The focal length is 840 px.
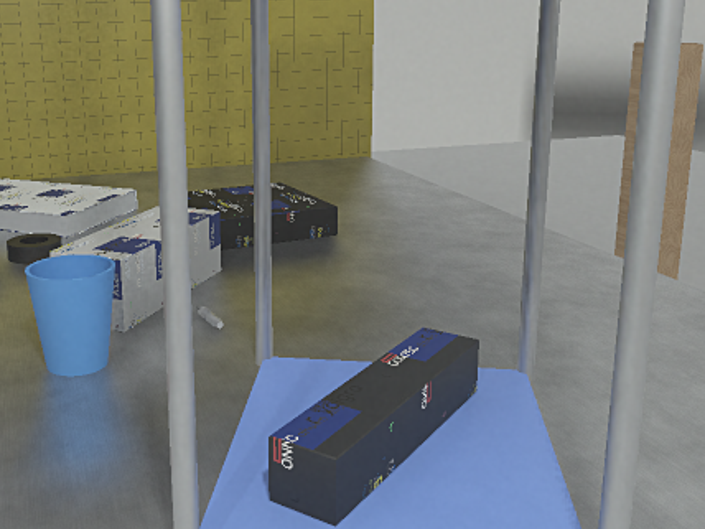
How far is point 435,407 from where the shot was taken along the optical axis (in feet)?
1.767

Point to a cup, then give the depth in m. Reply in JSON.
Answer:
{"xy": [73, 310], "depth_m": 0.594}

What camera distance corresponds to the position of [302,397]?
0.583 m

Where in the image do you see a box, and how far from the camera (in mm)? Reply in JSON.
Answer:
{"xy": [369, 424], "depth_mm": 467}

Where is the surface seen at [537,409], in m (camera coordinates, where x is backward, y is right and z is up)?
(-0.580, 0.119, -0.095)

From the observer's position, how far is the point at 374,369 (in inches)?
21.09

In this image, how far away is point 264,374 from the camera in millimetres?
616

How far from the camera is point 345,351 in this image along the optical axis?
2.221 ft

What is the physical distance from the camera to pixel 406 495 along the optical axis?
18.69 inches

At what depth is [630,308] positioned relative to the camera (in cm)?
35.7

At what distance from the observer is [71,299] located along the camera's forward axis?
0.590 meters
